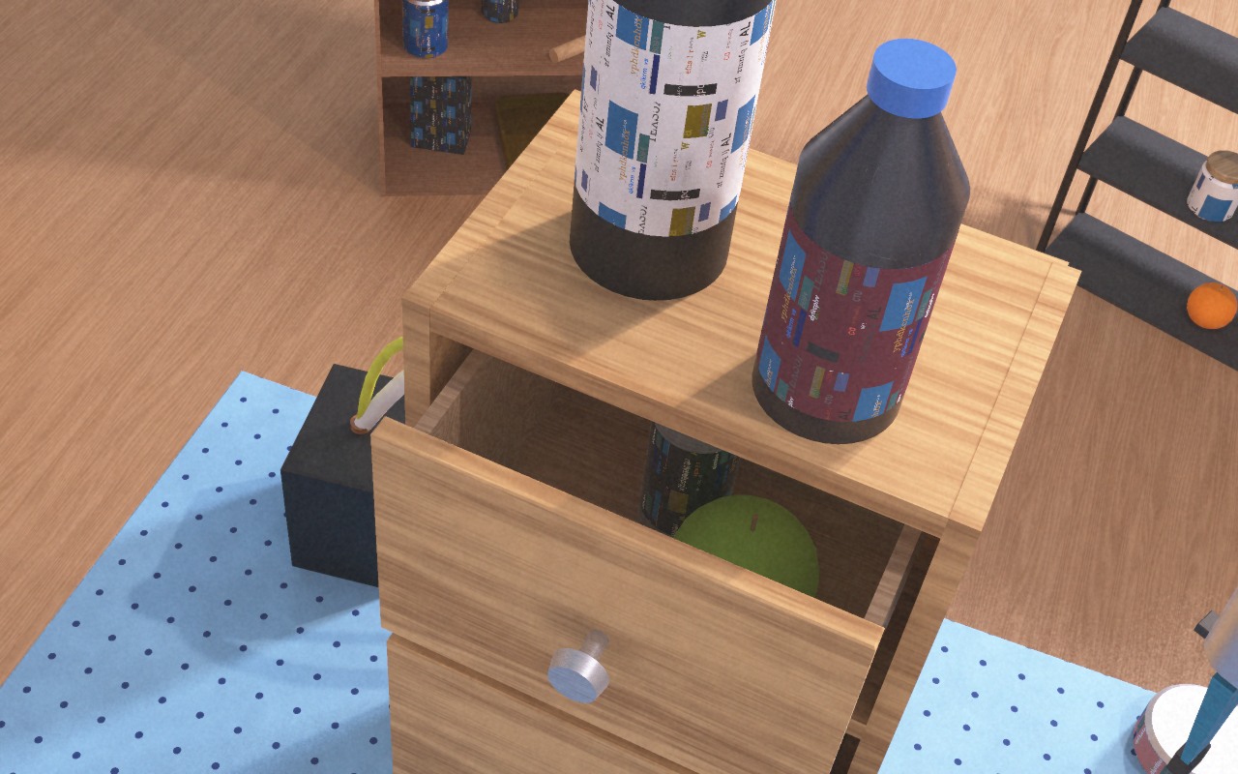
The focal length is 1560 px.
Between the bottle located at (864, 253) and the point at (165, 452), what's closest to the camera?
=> the bottle located at (864, 253)
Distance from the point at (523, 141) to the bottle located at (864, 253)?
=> 2.31 m
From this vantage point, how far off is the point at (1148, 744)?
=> 1.15 m
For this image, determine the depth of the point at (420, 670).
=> 0.80 m
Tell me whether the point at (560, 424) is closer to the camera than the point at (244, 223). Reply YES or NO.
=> YES
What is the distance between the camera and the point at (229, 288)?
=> 2.55 m
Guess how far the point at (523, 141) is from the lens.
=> 2.84 m
